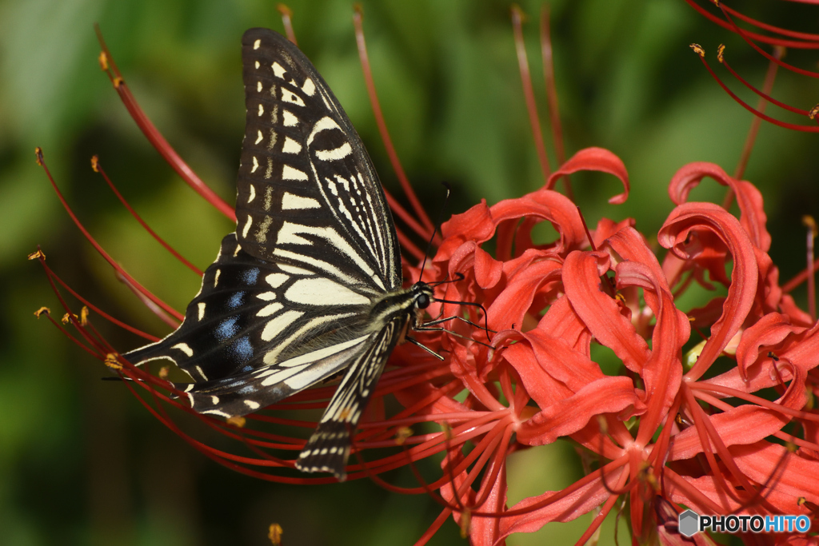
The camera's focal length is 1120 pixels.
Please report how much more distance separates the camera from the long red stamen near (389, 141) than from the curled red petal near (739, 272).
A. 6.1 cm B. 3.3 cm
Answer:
B
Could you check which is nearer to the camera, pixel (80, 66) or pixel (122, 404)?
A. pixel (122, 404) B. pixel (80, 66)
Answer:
B
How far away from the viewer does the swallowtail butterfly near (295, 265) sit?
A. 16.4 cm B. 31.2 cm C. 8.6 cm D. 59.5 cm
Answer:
A
